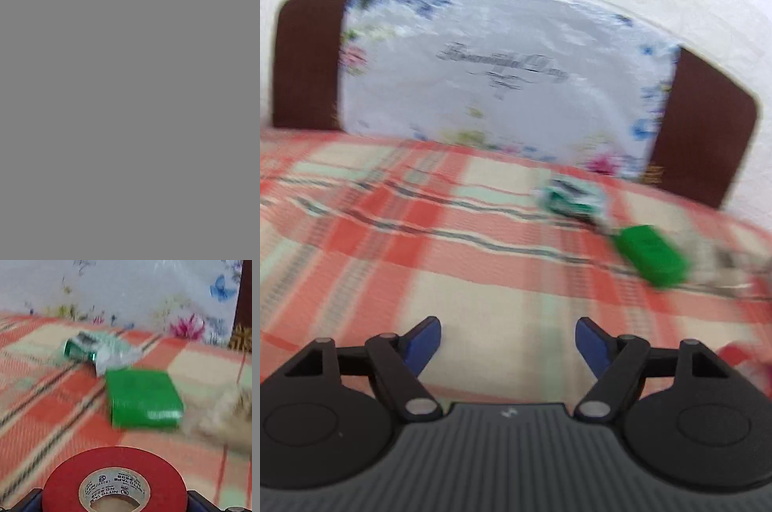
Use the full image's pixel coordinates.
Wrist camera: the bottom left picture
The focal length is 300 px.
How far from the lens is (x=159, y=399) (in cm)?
23.3

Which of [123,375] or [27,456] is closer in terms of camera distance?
[27,456]

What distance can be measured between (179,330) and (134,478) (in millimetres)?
331

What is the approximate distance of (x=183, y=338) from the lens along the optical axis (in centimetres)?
42.8

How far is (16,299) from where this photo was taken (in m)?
0.500

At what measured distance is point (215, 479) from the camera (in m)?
0.187

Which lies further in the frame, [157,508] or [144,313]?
[144,313]

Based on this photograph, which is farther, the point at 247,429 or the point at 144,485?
the point at 247,429

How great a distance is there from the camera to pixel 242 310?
38.2 centimetres

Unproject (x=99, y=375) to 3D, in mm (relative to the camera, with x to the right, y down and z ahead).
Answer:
(-25, -10, 283)

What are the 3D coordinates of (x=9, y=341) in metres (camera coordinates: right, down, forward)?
(-0.143, -0.057, 0.353)

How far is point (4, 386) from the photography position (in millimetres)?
264

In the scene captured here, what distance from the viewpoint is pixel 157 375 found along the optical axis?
0.878 feet

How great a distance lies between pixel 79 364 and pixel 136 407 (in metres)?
0.108

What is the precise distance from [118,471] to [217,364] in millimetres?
244

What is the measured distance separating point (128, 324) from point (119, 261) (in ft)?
0.319

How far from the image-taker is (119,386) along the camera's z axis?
0.803 ft
